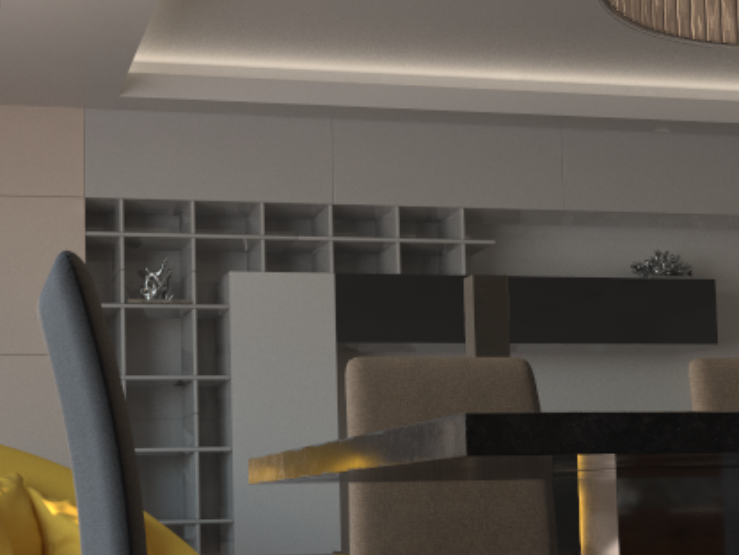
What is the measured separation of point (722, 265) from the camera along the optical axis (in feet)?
26.7

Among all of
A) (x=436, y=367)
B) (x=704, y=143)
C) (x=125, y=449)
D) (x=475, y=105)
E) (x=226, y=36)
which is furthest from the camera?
(x=704, y=143)

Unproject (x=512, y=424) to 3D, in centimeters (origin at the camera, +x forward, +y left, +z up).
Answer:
(144, -13, -14)

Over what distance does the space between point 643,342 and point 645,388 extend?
469mm

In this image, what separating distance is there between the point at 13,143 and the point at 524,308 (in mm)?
2469

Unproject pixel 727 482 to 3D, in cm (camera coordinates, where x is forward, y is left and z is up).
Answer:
(199, -46, -26)

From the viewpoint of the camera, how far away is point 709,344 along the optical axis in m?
7.64

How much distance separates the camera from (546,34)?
22.2 feet

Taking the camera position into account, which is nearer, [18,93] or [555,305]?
[18,93]

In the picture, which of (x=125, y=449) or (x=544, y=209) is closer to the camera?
(x=125, y=449)

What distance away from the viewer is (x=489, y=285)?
3986 mm

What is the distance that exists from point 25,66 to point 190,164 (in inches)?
39.2

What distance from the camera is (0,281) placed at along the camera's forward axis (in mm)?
6778

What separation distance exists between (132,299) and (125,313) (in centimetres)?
23

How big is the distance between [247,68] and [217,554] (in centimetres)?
223

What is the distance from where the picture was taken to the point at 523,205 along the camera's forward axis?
7488 millimetres

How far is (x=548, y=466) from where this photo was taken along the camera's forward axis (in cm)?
183

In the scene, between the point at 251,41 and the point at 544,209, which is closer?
the point at 251,41

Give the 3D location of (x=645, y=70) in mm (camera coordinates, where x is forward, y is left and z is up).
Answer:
(7352, -1279, 952)

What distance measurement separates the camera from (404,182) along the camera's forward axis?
7344 mm

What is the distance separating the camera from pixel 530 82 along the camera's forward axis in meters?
7.48

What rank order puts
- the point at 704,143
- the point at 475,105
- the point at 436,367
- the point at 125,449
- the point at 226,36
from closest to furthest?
the point at 125,449, the point at 436,367, the point at 226,36, the point at 475,105, the point at 704,143

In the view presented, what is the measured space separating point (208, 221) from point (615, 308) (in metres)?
1.99
